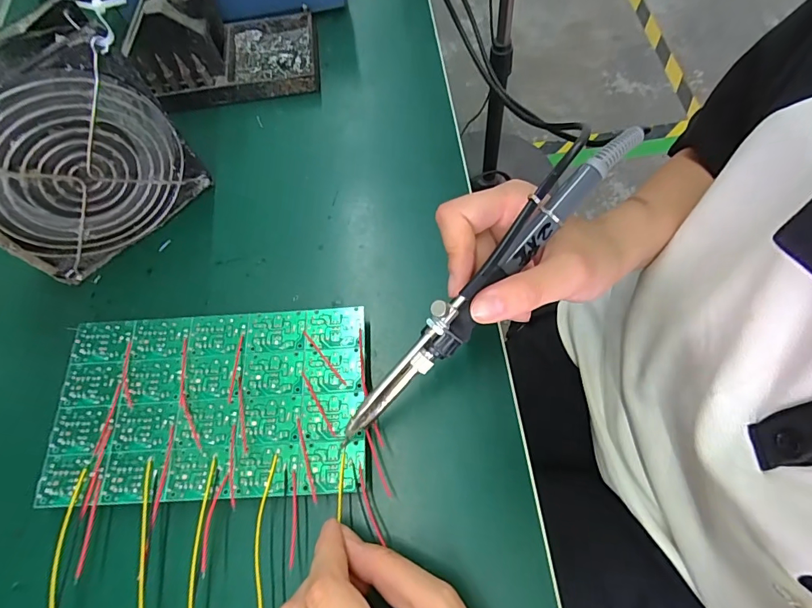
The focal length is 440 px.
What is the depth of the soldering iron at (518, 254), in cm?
21.2
